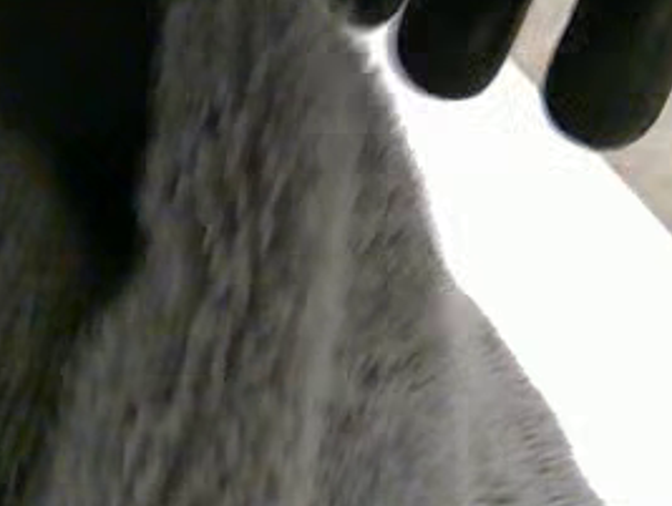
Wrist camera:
what is distance of the spot at pixel x=653, y=139 to the camera
Roughly is fine.

77 cm

From this vantage point, how far off is the spot at pixel x=534, y=222? Roughly is fine.

57 cm

Report the depth value at the spot at pixel x=658, y=487. Roughly is fine.

41 cm

what is distance of the spot at pixel x=454, y=164 to the camera
Roughly is fine.

56 cm

How far would I have to move to get from the spot at pixel x=653, y=139 to the spot at pixel x=534, y=222 in a straight line? Roughly is fine.

25 cm

